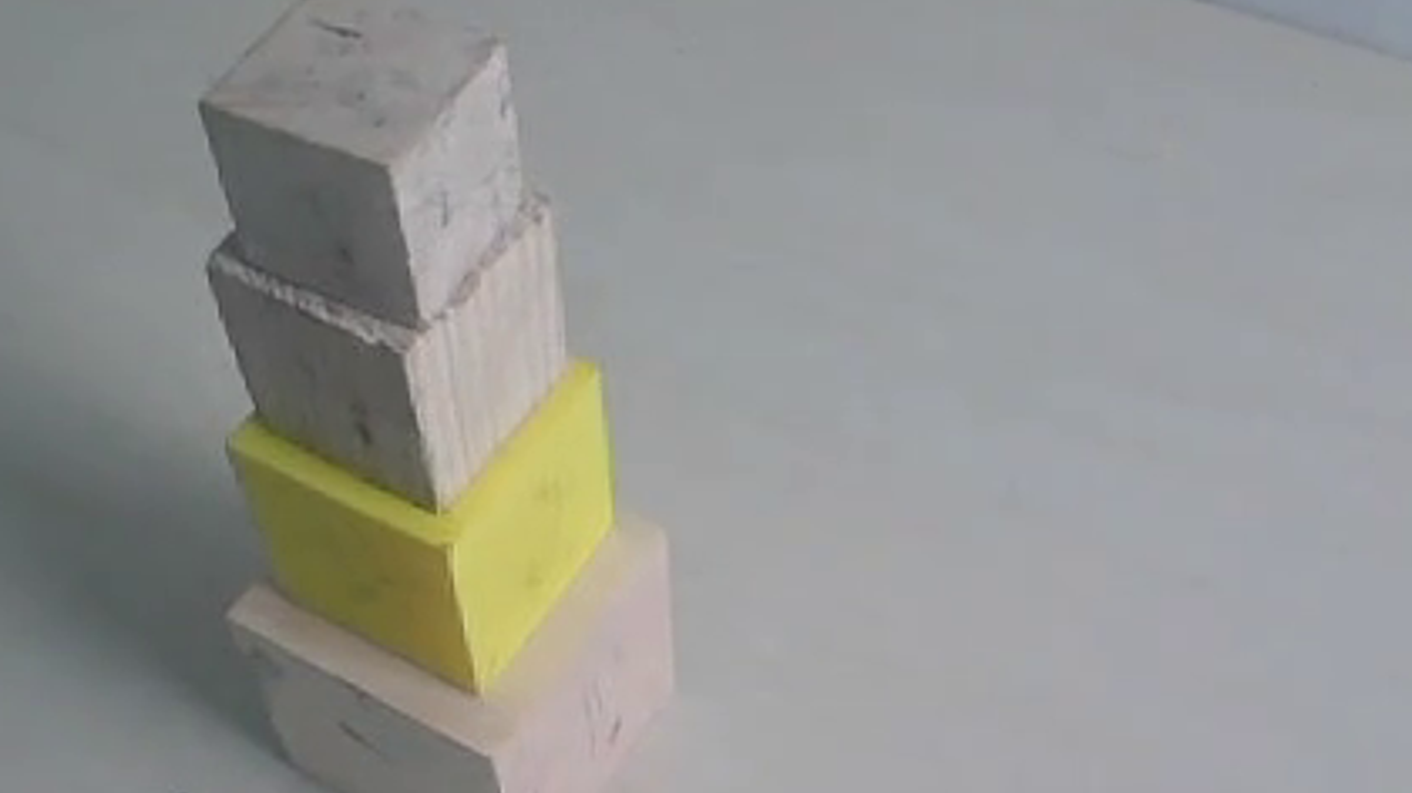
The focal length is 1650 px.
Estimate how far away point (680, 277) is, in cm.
59.0
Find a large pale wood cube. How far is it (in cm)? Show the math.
Position in the image: (411, 408)
Endpoints: (247, 386), (564, 344)
Span in pixels = sqrt((564 - 247)**2 + (386 - 344)**2) = 320 px
Physical span ~ 6.7 cm
Depth = focal length * physical span / span in pixels = 1650 * 6.7 / 320 = 34.5 cm
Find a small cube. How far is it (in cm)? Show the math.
Position in the image: (361, 129)
Endpoints: (215, 87), (517, 210)
Span in pixels = sqrt((517 - 215)**2 + (210 - 87)**2) = 326 px
Physical span ~ 5.9 cm
Depth = focal length * physical span / span in pixels = 1650 * 5.9 / 326 = 29.9 cm
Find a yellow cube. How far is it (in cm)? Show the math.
Position in the image: (448, 586)
Endpoints: (277, 571), (609, 513)
Span in pixels = sqrt((609 - 277)**2 + (571 - 513)**2) = 337 px
Physical span ~ 8.0 cm
Depth = focal length * physical span / span in pixels = 1650 * 8.0 / 337 = 39.2 cm
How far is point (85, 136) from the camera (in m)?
0.64
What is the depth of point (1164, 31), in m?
0.66
